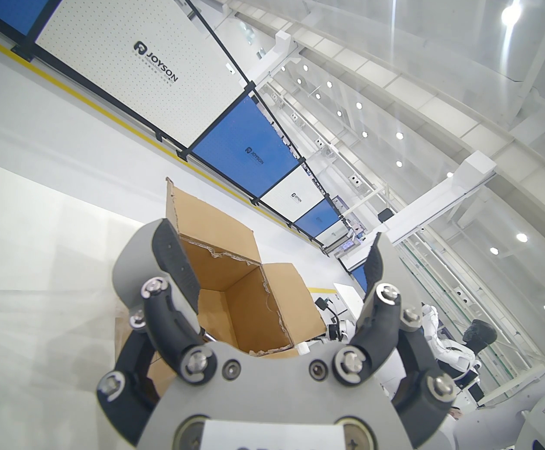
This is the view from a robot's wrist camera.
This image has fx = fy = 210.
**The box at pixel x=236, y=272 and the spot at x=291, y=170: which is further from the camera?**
The spot at x=291, y=170

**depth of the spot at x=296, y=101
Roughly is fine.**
9.2 m

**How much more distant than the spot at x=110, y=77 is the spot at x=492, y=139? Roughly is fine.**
3.5 m

